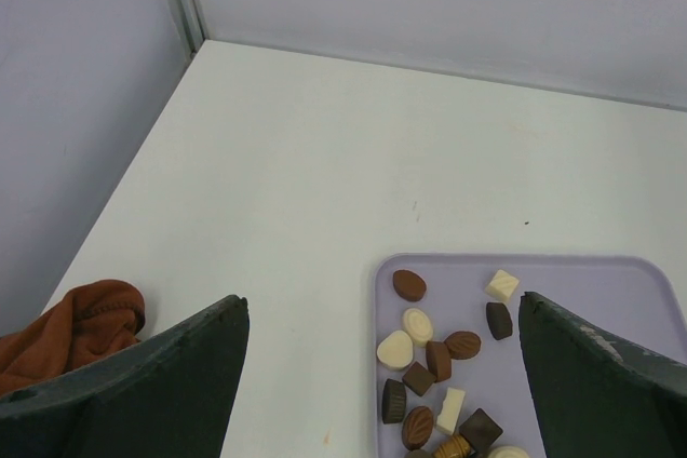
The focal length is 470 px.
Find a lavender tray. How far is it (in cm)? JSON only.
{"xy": [615, 291], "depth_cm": 48.0}
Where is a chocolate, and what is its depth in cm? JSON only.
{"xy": [497, 312], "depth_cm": 44.1}
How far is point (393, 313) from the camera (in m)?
0.446
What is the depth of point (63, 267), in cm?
49.6
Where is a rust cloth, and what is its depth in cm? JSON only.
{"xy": [86, 328], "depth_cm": 36.8}
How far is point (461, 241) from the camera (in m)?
0.501
